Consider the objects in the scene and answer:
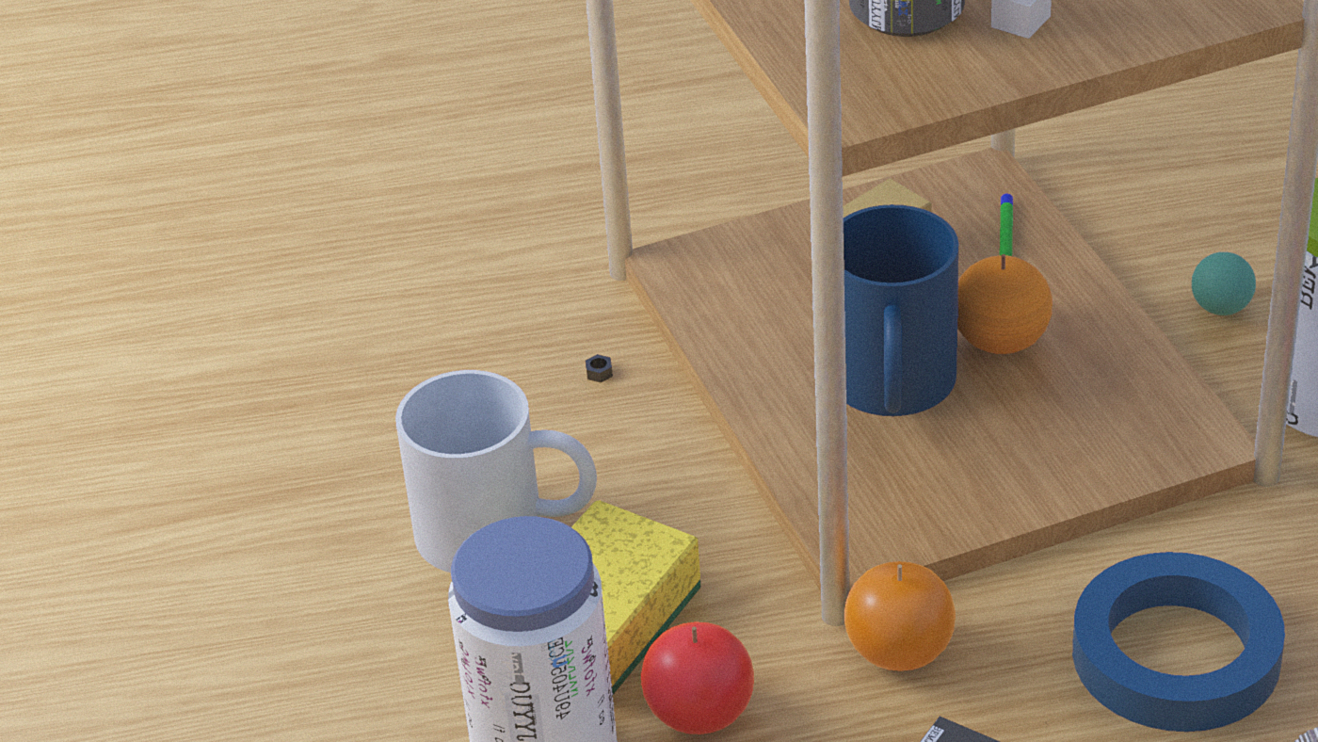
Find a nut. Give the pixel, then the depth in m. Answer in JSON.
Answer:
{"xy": [599, 363], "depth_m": 1.729}

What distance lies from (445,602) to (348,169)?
437 mm

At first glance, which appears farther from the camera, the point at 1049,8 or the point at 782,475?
the point at 782,475

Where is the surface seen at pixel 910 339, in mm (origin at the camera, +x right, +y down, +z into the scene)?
(147, -18, 1617)

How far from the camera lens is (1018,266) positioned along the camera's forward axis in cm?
166.9

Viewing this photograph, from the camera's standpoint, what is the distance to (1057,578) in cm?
156.7

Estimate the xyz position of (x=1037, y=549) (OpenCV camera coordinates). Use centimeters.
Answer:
(21.7, 10.2, 158.5)

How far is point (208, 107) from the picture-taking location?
1977mm

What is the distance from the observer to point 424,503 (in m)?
1.572

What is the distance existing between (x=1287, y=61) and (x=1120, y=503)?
49.5 centimetres

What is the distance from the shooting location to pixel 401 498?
1.650 metres

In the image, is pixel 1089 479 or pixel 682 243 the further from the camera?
pixel 682 243

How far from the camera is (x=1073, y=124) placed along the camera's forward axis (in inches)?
74.83

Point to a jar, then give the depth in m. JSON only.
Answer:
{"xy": [531, 635], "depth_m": 1.372}

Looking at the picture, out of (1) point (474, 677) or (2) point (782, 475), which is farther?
(2) point (782, 475)

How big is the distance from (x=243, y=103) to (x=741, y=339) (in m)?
0.469

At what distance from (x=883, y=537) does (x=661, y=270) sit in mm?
285

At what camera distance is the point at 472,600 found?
4.498 ft

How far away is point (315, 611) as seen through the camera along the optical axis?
1582mm
